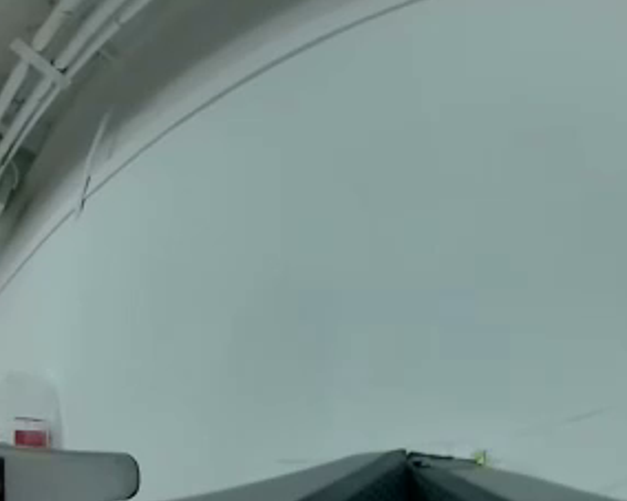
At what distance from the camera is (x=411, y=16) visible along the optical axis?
829 mm

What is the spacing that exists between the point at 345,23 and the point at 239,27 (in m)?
0.66

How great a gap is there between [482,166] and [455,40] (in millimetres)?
403

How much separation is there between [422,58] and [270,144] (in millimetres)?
437

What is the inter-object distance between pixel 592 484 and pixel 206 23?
7.089 feet

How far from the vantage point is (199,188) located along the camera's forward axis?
985mm

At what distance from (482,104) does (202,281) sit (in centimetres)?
74.0

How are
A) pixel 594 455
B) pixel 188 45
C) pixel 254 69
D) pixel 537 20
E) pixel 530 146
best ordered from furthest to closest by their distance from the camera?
pixel 188 45
pixel 254 69
pixel 537 20
pixel 530 146
pixel 594 455

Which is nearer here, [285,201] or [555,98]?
[555,98]

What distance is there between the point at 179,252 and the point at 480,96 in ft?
2.71

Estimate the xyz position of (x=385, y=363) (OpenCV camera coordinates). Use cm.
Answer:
(10.9, 18.0, 50.3)

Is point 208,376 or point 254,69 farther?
point 254,69

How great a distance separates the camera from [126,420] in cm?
82.3

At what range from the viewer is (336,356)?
1.819 ft

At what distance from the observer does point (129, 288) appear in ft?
3.34

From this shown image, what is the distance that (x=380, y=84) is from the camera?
763 millimetres

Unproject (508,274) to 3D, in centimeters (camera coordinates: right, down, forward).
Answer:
(29.4, 3.3, 44.6)

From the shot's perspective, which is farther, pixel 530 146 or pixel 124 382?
pixel 124 382

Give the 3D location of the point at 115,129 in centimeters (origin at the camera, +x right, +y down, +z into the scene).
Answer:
(-107.3, -64.7, 173.2)

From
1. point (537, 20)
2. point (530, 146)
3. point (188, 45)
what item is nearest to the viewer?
point (530, 146)

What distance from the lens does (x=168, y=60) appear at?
1671 millimetres

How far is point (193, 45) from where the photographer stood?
1592 mm

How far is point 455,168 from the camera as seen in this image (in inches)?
22.34
